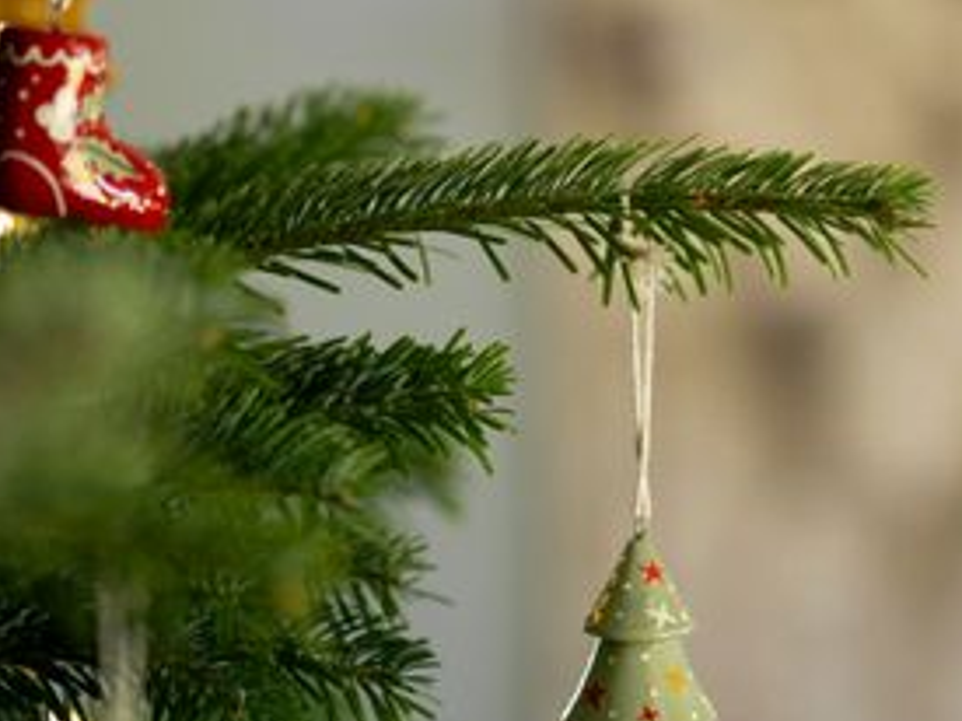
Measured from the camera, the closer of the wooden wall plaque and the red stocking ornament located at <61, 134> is the red stocking ornament.
